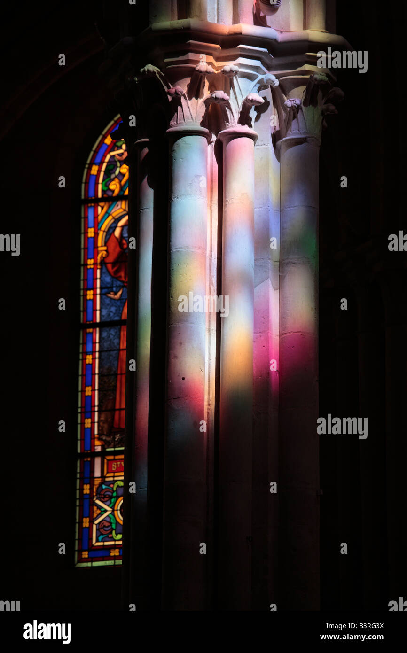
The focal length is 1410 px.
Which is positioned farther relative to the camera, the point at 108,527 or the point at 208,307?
the point at 108,527

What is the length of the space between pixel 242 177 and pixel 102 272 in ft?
23.1

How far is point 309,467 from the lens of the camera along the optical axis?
8.12 metres

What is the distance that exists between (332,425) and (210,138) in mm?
4257

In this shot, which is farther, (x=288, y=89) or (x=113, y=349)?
(x=113, y=349)

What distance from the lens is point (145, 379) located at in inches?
329

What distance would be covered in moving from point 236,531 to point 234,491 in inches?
8.8

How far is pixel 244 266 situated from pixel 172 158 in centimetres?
79

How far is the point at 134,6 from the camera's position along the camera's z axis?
881cm

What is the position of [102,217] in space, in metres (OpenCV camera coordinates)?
(-1.10, -1.18, 15.35)

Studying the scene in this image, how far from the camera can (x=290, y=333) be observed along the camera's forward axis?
8.27 m

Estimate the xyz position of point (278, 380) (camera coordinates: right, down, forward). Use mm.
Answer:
(437, 314, 8242)

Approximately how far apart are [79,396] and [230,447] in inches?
278

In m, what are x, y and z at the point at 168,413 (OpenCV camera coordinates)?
(-0.20, 0.49, 7.98)

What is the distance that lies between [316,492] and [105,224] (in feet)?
25.2

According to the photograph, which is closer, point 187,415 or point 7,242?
point 187,415

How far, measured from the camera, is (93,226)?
15344 millimetres

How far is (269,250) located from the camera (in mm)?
8344

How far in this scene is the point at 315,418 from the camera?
822 cm

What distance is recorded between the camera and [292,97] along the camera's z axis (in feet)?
28.2

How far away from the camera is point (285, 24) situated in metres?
8.66
